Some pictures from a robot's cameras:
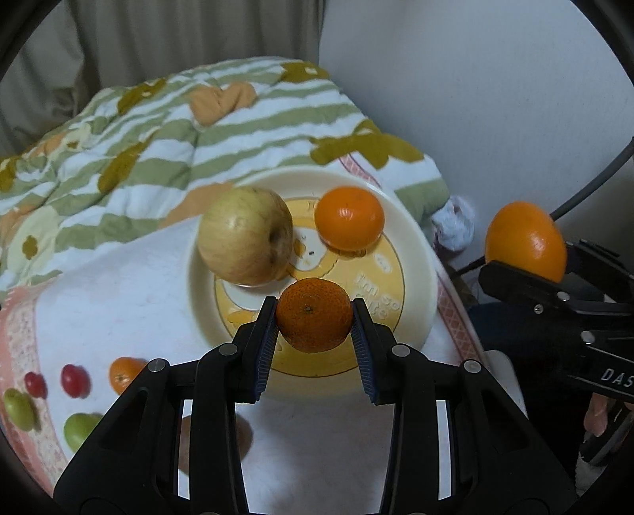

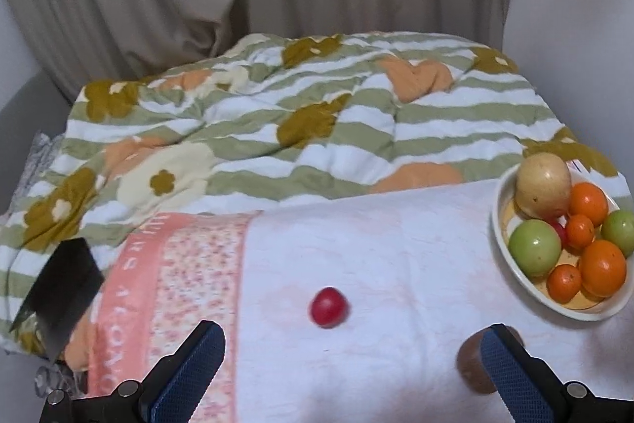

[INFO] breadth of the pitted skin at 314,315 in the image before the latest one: 0.03 m
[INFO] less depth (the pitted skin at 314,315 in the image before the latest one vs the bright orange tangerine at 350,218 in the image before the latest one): The pitted skin
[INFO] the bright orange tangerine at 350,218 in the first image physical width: 0.06 m
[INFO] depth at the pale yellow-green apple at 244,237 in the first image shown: 0.14 m
